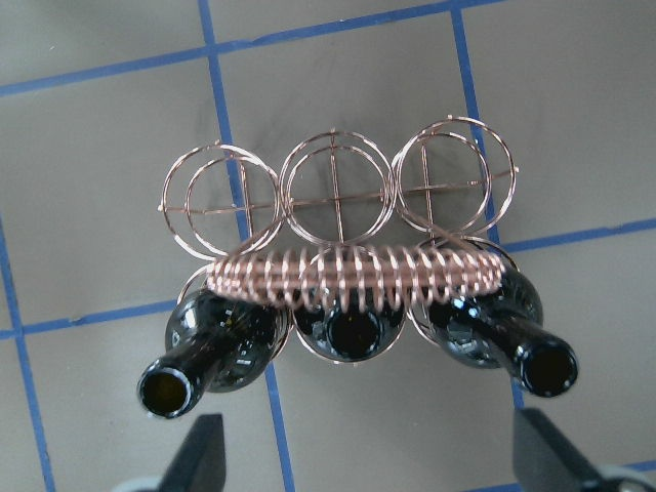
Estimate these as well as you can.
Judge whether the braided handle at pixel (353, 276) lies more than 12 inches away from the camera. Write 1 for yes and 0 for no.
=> 0
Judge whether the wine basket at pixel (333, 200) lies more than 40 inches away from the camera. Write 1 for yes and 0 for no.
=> 0
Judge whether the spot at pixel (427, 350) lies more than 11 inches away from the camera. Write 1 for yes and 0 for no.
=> 1
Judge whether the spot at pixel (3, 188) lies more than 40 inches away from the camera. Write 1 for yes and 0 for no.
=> 0
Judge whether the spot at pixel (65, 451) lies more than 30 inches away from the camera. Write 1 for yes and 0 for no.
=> 0
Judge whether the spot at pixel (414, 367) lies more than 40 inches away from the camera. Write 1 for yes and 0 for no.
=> 0
